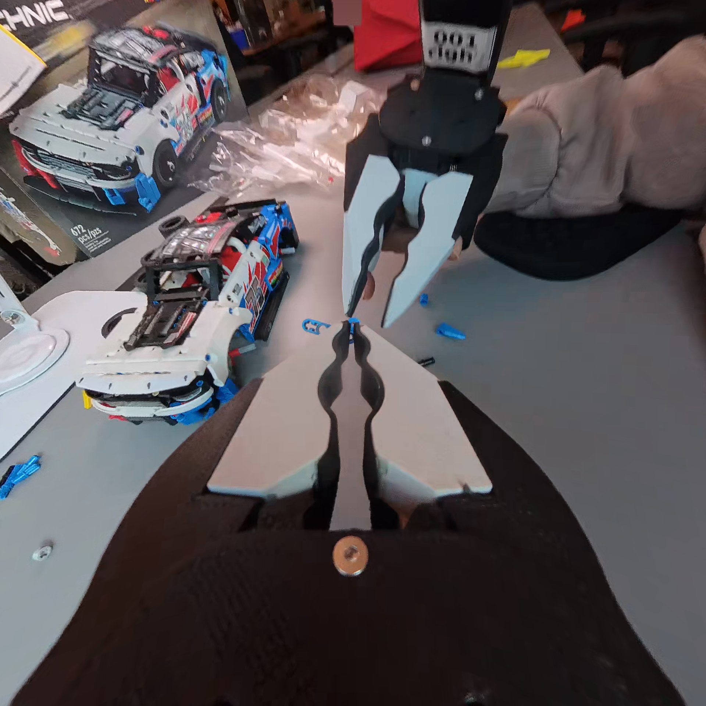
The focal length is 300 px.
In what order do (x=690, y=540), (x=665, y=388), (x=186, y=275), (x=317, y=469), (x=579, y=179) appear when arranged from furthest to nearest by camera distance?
1. (x=186, y=275)
2. (x=579, y=179)
3. (x=665, y=388)
4. (x=690, y=540)
5. (x=317, y=469)

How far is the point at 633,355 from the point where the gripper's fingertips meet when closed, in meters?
0.200

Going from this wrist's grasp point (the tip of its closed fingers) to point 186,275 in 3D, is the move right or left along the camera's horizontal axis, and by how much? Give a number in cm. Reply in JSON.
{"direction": "left", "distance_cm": 18.3}

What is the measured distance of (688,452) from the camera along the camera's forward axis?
0.534 feet

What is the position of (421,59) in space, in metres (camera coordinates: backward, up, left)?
(-0.759, 0.752, -0.176)

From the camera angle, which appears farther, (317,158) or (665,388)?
(317,158)

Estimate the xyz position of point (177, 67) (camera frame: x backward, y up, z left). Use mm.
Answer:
(-451, 436, 268)

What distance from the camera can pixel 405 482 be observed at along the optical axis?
0.219 ft

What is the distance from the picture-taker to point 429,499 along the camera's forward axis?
0.209ft

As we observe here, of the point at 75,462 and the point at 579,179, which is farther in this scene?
the point at 579,179

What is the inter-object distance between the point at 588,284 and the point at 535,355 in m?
0.094

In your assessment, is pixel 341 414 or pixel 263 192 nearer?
pixel 341 414

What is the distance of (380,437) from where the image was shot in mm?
77

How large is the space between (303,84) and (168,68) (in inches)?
9.24

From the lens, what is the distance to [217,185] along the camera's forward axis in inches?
20.51

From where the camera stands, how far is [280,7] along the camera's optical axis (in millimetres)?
2969

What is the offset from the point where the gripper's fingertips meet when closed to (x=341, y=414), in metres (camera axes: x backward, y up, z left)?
(-0.063, -0.059, 0.009)

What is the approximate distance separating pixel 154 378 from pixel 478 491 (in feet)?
0.723

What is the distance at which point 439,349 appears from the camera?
236mm

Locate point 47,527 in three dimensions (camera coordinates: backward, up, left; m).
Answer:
(-0.199, -0.117, 0.205)

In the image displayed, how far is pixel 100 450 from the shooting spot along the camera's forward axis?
0.231 m

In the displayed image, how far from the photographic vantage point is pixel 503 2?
13.4 cm

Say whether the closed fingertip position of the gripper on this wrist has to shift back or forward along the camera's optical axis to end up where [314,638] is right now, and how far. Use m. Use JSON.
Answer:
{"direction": "back", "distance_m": 0.111}

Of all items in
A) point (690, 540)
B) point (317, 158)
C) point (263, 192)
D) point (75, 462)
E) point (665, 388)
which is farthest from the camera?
point (263, 192)

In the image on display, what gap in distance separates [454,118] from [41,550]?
1.208 feet

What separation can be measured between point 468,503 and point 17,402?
1.311ft

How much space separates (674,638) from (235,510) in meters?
0.189
